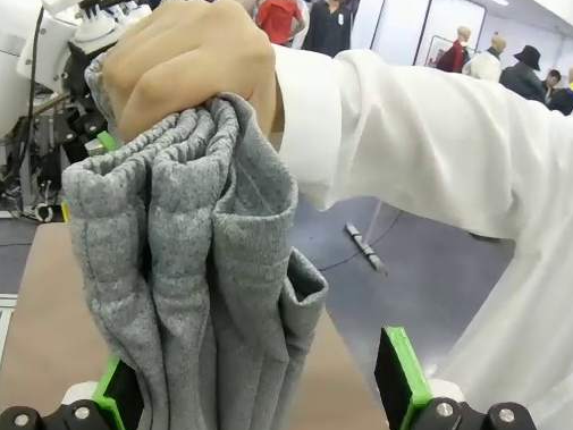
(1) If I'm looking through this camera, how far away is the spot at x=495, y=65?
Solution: 334.5 centimeters
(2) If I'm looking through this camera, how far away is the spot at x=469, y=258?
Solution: 283.8 centimeters
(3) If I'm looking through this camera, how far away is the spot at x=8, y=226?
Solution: 209.6 centimeters
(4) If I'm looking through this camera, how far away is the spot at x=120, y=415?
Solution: 9.7 centimeters
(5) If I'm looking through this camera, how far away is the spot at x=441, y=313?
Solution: 221.3 centimeters
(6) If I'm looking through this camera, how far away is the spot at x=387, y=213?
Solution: 319.4 centimeters
